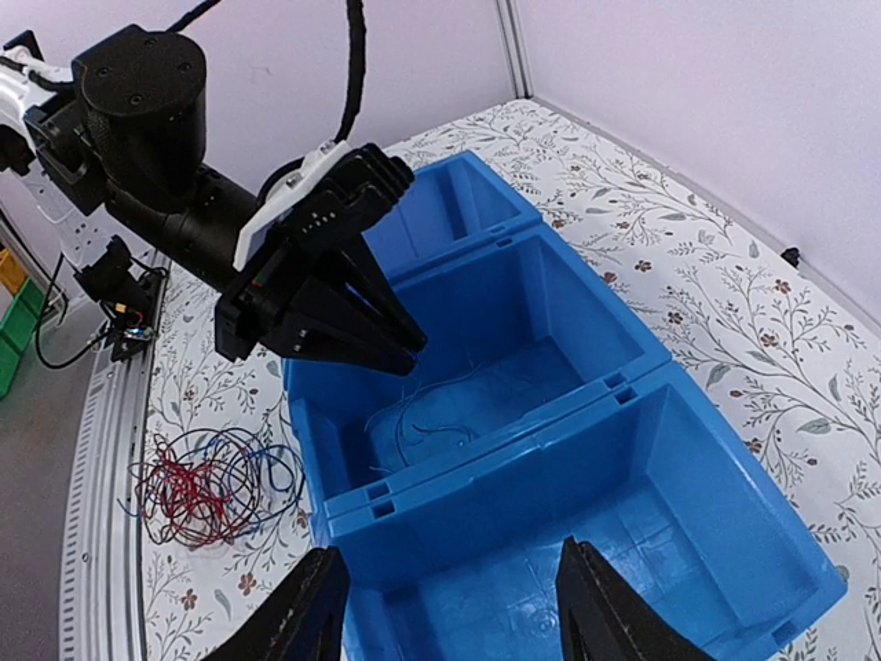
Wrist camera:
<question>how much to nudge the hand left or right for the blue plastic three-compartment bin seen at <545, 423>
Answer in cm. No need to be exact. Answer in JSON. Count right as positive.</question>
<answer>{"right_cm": 5}</answer>
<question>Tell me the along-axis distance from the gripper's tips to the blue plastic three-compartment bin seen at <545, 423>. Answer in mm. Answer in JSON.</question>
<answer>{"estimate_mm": 123}</answer>
